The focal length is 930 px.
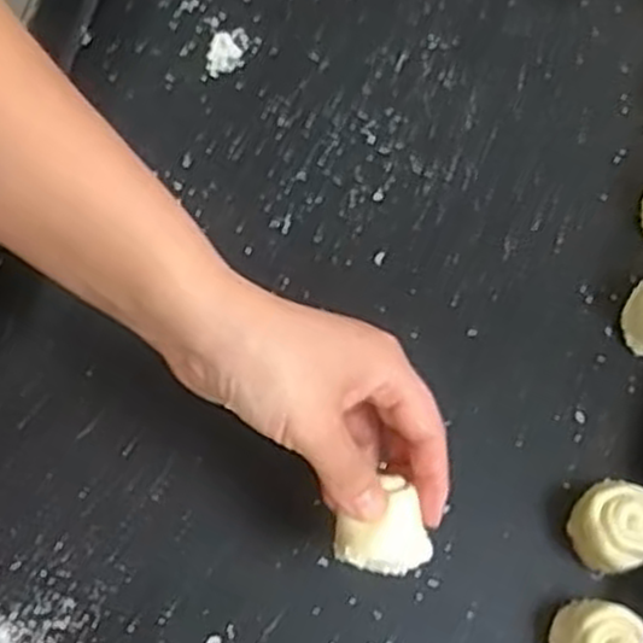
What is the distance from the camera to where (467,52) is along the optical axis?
0.56m

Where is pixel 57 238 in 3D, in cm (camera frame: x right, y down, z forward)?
(-9.8, -3.0, 34.9)

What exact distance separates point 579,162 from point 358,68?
0.14 meters

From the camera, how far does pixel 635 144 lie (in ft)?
1.75

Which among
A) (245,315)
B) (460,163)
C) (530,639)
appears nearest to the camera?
(245,315)

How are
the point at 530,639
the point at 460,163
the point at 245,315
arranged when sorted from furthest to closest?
the point at 460,163 > the point at 530,639 > the point at 245,315

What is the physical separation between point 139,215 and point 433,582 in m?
0.24

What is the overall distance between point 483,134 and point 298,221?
117 mm

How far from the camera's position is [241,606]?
0.46 meters

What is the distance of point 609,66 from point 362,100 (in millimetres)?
144

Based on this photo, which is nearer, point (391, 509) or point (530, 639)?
point (391, 509)

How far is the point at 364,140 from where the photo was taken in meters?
0.54

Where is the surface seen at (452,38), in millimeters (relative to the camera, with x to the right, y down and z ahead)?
(77, -165, 563)

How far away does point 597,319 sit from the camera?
0.50 metres

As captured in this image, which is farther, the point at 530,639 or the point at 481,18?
the point at 481,18

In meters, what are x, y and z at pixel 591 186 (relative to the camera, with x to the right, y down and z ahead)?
(0.149, -0.074, 0.526)

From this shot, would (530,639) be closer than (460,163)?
Yes

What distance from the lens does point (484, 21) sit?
566 millimetres

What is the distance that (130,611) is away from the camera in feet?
1.50

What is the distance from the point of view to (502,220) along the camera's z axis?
521 mm

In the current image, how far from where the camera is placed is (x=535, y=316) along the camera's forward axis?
0.50 metres

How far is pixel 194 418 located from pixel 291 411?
14.5cm

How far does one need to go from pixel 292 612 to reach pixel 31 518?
0.14m
